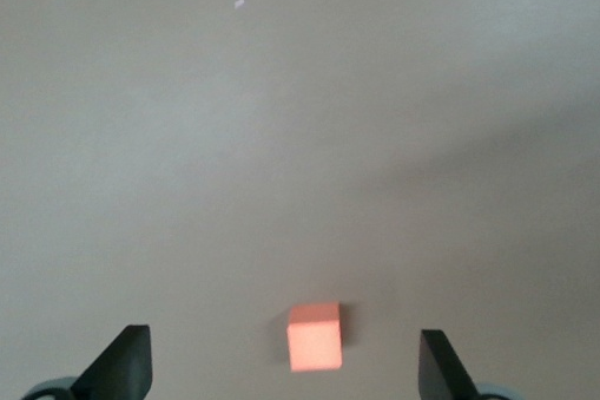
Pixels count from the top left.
With respect to the fingers, the red foam cube located at (315,343) is located on the right.
The approach depth from the fingertips to the red foam cube located at (315,343) is about 38 cm.
